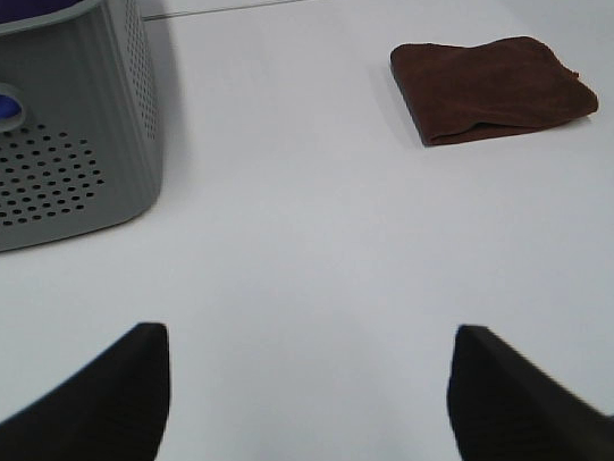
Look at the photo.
Tell me the distance from the viewpoint to the grey basket seen at column 66, row 140.
Answer:
0.380 metres
which one is more distant pixel column 15, row 300 or the towel seen at column 490, row 86
Answer:
the towel seen at column 490, row 86
Can you see whether pixel column 556, row 167 or pixel column 106, row 83 is farther from the camera?
Answer:
pixel column 556, row 167
